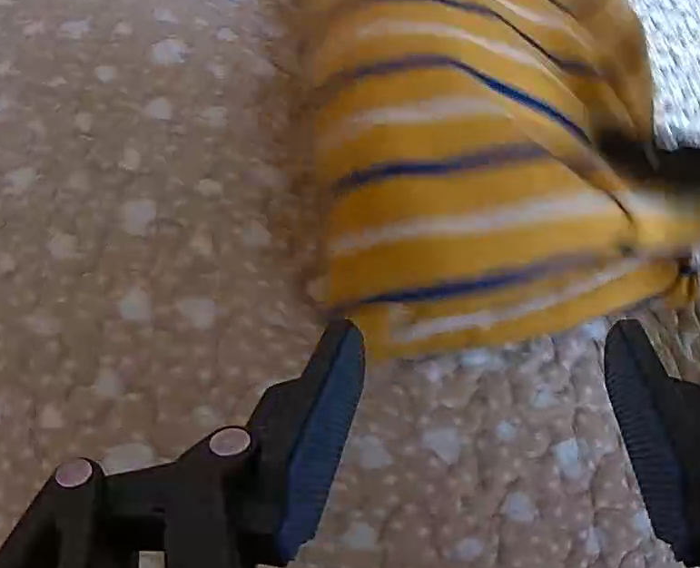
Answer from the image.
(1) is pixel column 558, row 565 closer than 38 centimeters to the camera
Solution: yes
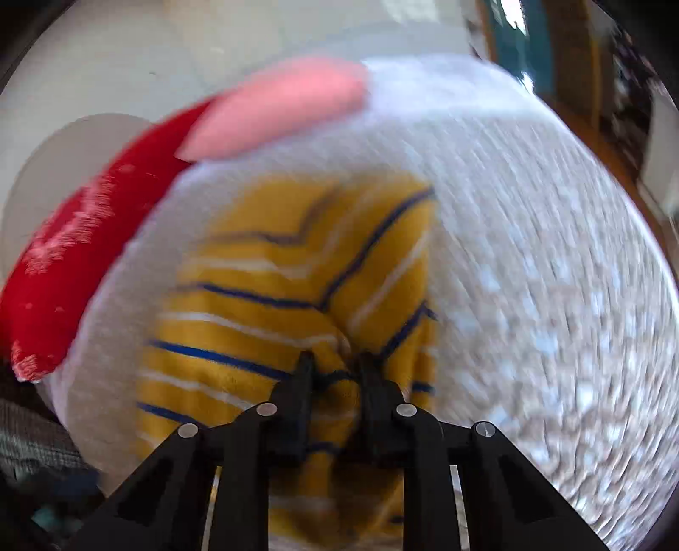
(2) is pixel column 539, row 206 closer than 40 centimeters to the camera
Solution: yes
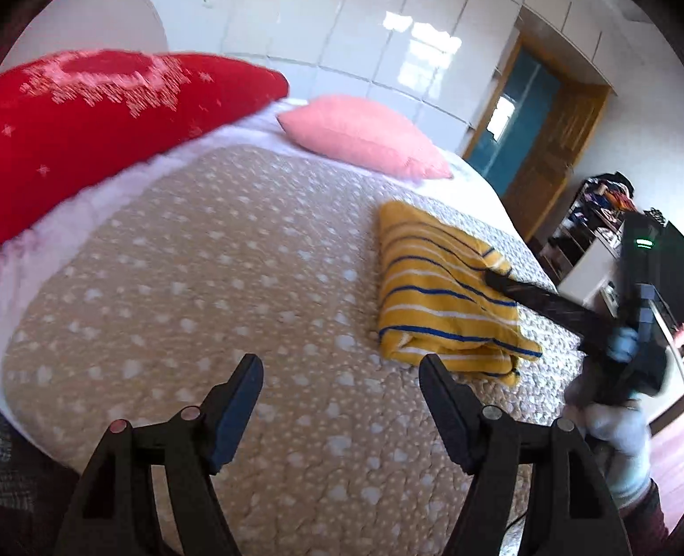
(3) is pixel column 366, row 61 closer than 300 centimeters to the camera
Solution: yes
